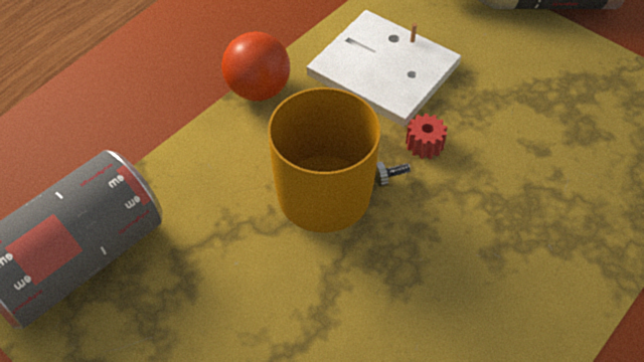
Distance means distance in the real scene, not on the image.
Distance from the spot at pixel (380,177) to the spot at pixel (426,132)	6 cm
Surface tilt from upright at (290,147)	3°
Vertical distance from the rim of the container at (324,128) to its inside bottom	8 cm
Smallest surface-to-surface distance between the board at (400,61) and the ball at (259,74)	2 cm
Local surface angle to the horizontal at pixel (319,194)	89°
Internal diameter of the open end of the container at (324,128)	7 cm
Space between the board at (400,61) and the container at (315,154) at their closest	6 cm
